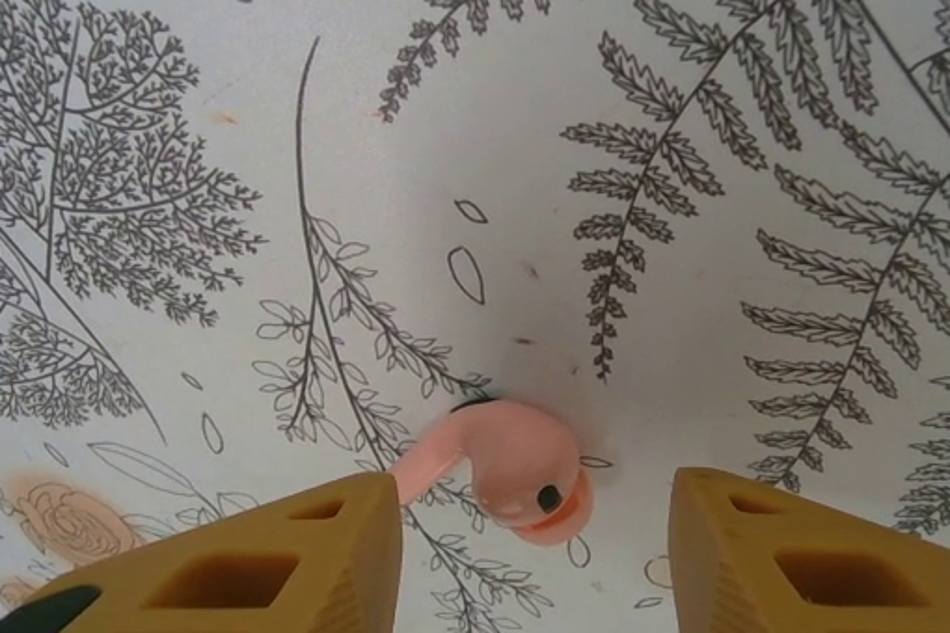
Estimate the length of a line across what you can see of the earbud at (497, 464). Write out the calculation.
True size ≈ 2.6 cm
Endpoints: (420, 440), (591, 493)
Size in the image = √((591 − 420)² + (493 − 440)²) = 179 px
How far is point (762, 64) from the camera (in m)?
0.074
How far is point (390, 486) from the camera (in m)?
0.088
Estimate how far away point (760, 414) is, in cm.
9.5
